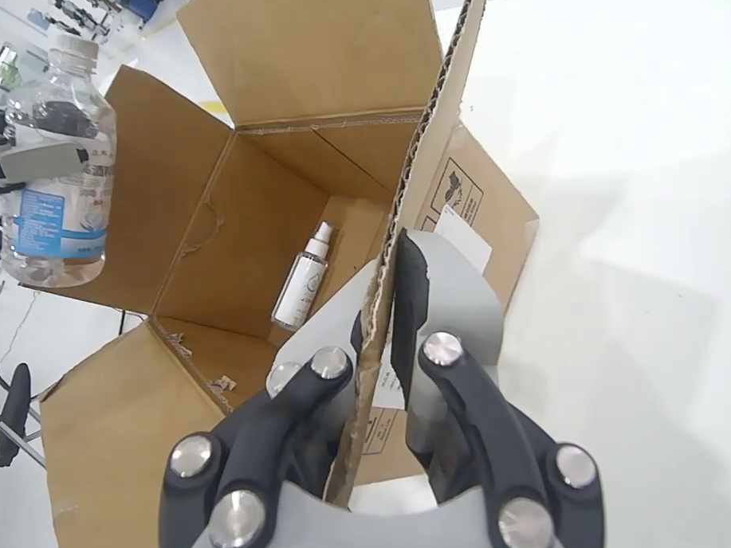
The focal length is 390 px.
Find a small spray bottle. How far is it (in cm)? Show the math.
Pixel: (300, 290)
Endpoints: (284, 327), (327, 222)
Size in pixels = √((327 - 284)² + (327 - 222)²) = 113 px
Real size ≈ 13.1 cm
Depth = focal length · real size / size in pixels = 390 · 13.1 / 113 = 45.2 cm
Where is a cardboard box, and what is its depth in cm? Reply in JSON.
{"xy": [318, 45], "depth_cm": 24.6}
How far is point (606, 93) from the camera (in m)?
0.335
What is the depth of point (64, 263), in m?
0.276
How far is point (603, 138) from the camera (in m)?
0.325
